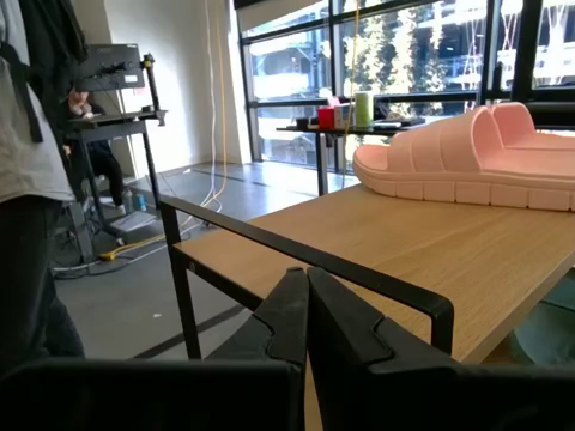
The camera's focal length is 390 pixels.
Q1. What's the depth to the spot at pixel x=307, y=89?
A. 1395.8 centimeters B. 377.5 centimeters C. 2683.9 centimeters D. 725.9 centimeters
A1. B.

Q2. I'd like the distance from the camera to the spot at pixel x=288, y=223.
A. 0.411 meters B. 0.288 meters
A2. B.

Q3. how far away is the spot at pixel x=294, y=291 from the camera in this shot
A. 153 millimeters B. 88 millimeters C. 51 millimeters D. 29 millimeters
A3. B.

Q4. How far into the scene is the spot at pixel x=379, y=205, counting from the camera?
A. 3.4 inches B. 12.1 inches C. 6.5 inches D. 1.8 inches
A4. B.

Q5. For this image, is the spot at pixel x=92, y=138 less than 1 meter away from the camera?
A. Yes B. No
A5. B.

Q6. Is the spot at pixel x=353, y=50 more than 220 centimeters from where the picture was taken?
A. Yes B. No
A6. A.

